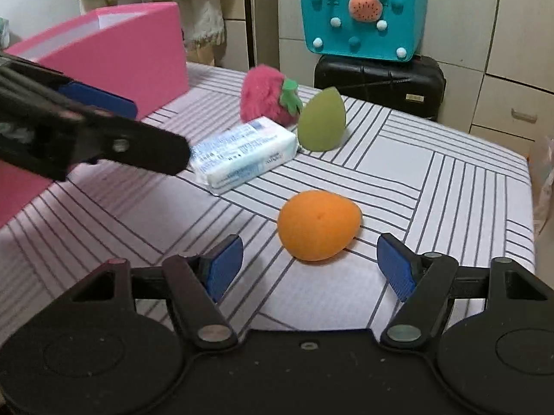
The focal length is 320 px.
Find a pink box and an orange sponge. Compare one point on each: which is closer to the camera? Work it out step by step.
Pink box: at (128, 52), depth ~ 26.6 cm
Orange sponge: at (317, 222), depth ~ 16.7 cm
Depths: 16.7 < 26.6
Closer: orange sponge
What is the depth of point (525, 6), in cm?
69.1
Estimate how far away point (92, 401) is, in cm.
3.1
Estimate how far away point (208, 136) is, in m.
0.286
